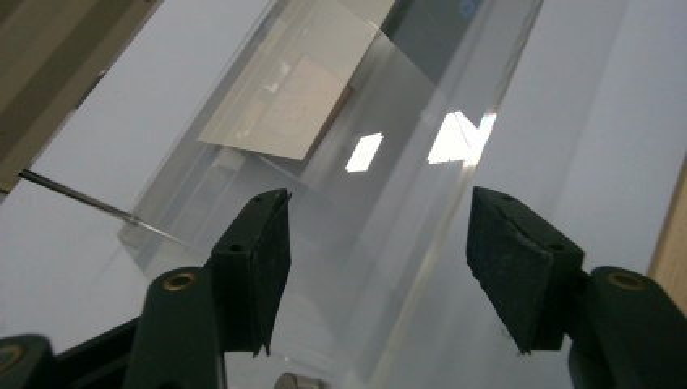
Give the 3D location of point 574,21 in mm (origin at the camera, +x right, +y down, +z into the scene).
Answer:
(111, -83, 168)

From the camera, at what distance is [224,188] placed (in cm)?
22.3

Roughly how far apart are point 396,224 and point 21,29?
1.43 metres

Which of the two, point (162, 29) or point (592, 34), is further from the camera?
point (162, 29)

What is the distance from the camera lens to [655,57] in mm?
145

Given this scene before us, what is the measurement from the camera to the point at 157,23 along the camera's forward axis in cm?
39.4

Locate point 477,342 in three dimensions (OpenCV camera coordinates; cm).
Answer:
(4.8, 5.3, 12.6)

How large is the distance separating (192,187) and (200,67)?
0.13m

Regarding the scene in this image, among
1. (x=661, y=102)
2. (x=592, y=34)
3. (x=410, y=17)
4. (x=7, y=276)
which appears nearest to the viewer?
(x=661, y=102)

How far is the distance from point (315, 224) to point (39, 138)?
1.41 metres

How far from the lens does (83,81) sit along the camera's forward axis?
3.965 feet

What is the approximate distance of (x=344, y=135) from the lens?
197 mm

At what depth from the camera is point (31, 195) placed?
0.35m

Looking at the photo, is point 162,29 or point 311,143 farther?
point 162,29

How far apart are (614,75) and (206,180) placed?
0.23 metres

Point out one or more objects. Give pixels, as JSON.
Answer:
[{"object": "clear panel", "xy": [389, 162]}, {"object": "metal stud", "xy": [292, 381]}]

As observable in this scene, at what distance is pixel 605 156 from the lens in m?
0.14

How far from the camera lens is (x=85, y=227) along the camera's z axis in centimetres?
27.8
